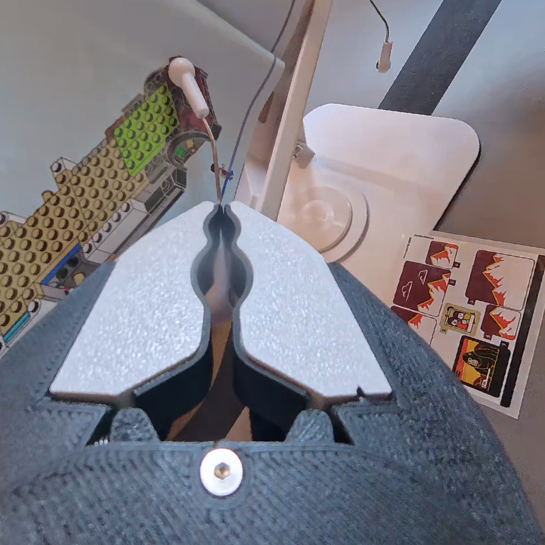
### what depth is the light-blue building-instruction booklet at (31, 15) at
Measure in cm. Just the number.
9.3

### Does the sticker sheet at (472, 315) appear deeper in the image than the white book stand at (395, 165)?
No.

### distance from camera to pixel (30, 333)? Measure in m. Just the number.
0.070

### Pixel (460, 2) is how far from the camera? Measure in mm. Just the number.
303

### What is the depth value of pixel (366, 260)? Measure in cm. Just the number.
28.6

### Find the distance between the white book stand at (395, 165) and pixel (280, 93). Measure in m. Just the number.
0.166

